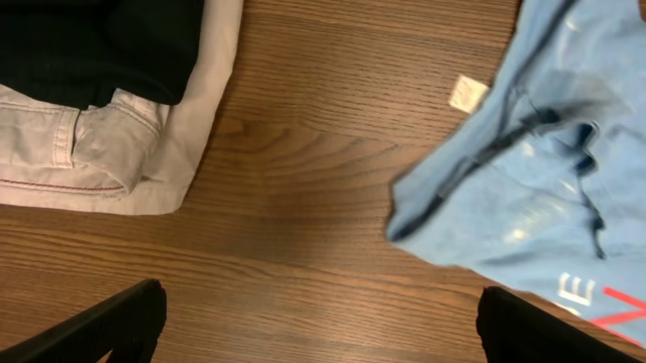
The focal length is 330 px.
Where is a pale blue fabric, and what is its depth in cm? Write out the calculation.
Location: (537, 220)
Edges: (516, 25), (516, 288)
Size in the image = 288 - 25 = 263 px
Actual size ~ 23.1 cm
Depth = focal length * actual size / size in the image = 330 * 23.1 / 263 = 29.0 cm
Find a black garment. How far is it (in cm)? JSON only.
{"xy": [86, 46], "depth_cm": 15.6}
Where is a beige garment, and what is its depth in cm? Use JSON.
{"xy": [106, 159], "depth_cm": 17.9}
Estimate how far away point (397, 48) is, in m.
0.270
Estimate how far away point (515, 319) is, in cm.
7.8
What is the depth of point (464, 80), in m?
0.273
